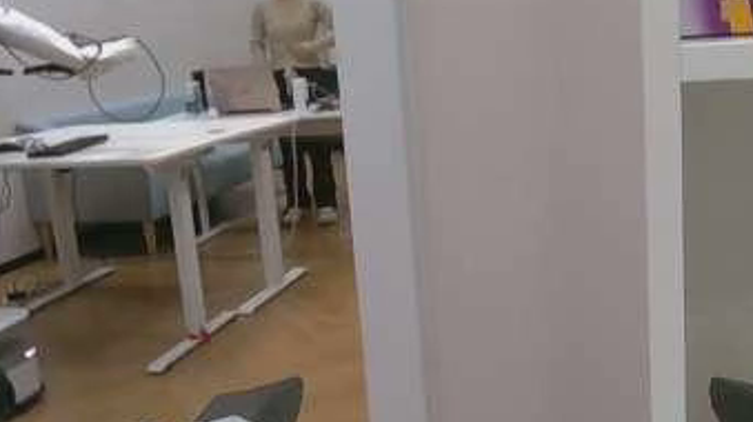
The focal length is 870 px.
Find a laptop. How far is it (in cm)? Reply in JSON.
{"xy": [234, 87], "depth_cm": 419.0}
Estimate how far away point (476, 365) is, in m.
0.75
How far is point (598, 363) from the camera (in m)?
0.72
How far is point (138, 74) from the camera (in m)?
4.60
